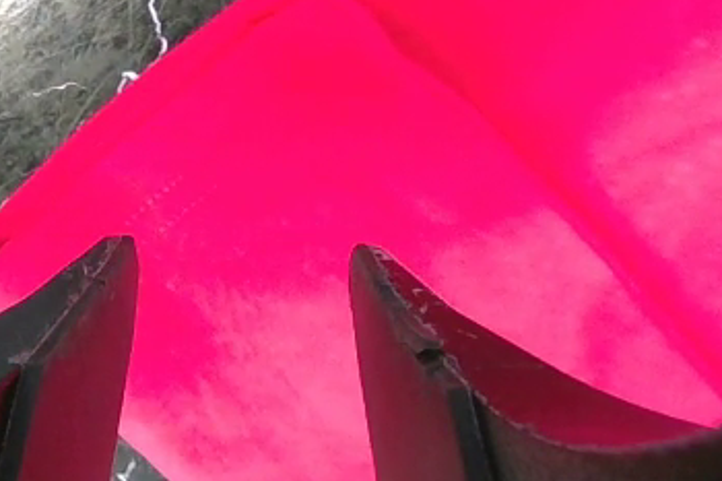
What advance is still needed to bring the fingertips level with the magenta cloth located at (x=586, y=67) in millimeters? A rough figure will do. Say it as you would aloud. forty-seven millimetres
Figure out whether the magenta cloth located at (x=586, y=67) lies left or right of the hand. right
